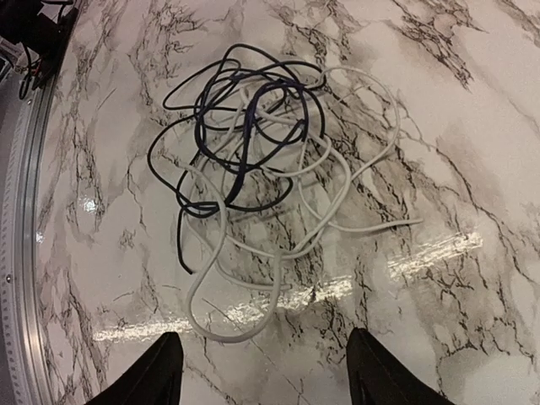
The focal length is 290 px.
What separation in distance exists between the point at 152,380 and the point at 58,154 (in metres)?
0.282

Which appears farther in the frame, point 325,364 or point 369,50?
point 369,50

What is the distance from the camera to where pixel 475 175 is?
11.9 cm

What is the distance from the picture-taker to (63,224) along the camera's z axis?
0.220 meters

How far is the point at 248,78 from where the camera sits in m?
0.183

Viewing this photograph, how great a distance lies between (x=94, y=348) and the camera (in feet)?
0.570

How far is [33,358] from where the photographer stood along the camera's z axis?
0.203 metres

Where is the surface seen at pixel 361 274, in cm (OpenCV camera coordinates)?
(4.6, 3.5, 12.9)

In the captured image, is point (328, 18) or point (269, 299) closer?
point (269, 299)

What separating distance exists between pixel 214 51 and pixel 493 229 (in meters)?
0.219

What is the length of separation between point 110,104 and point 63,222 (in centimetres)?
11.7

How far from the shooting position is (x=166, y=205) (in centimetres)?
17.9

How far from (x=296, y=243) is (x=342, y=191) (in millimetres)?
34

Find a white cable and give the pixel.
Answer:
[380, 226]

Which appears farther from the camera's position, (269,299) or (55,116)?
(55,116)

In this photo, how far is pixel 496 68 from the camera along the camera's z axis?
0.125 meters

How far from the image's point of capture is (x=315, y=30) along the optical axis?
17.6 cm

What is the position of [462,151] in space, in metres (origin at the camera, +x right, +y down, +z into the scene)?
(0.103, -0.025, 0.124)
